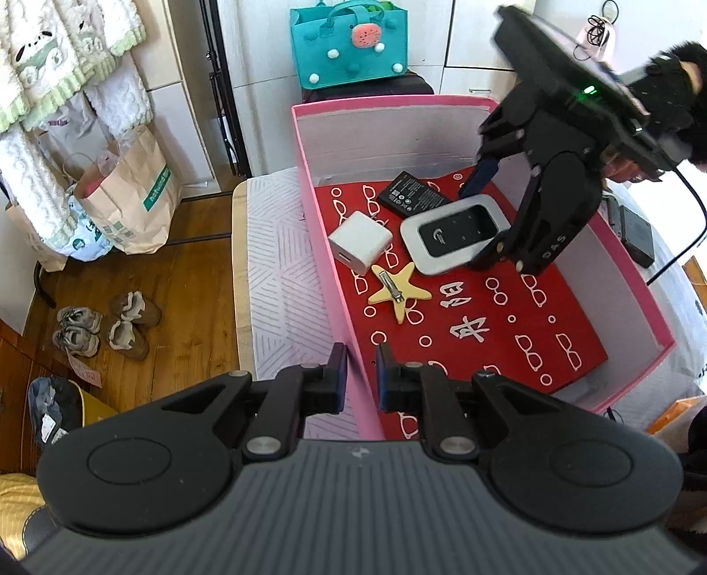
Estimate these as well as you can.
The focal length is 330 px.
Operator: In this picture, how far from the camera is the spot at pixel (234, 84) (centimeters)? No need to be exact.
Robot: 84 cm
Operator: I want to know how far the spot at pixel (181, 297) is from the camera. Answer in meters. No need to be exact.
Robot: 1.02 m
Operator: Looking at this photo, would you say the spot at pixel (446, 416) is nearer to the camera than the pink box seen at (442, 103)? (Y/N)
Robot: Y
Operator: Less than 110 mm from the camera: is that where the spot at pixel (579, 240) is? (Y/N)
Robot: N
